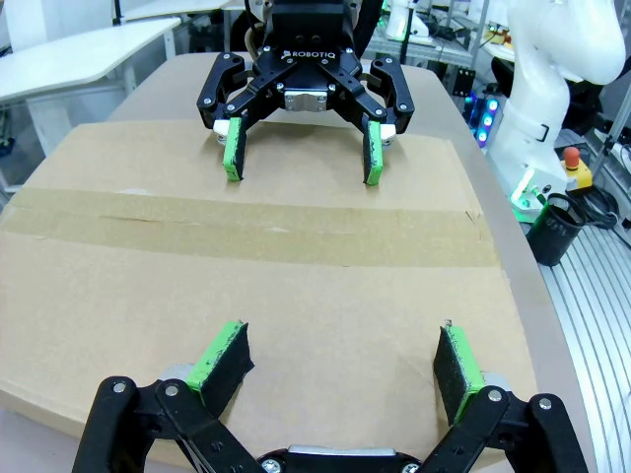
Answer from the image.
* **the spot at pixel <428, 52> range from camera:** 1.371 meters
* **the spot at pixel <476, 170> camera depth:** 0.419 meters
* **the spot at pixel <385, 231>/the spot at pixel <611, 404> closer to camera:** the spot at pixel <385, 231>
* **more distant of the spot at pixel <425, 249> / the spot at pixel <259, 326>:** the spot at pixel <425, 249>
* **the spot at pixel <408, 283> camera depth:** 0.179 meters
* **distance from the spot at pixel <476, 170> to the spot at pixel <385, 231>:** 0.286 meters
